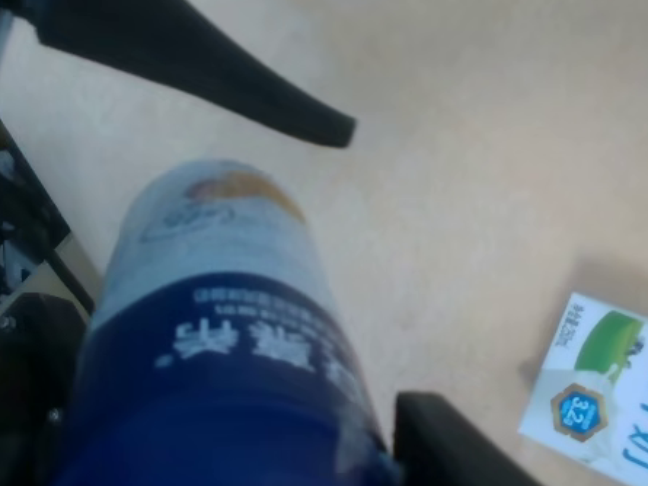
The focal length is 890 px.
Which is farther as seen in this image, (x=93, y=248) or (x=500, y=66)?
(x=93, y=248)

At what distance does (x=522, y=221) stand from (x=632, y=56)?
9.6 cm

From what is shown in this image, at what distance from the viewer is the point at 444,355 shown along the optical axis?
0.456 metres

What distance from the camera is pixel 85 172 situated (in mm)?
622

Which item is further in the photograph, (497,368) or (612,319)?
(497,368)

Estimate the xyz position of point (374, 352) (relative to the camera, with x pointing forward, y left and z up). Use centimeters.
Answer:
(47.6, -2.7, -5.9)

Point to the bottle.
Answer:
(224, 370)

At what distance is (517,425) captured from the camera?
16.90 inches

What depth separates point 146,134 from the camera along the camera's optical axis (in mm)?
601

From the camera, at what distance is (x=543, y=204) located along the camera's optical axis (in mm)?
448

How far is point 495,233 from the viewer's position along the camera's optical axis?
457mm

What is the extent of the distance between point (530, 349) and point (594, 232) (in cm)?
6.4

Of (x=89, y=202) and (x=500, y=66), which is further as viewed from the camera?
(x=89, y=202)

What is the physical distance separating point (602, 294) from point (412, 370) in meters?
0.103

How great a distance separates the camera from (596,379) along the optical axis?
38.1 cm

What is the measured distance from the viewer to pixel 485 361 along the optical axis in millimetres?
445

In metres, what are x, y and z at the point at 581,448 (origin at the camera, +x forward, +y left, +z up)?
(0.376, -0.108, -0.086)
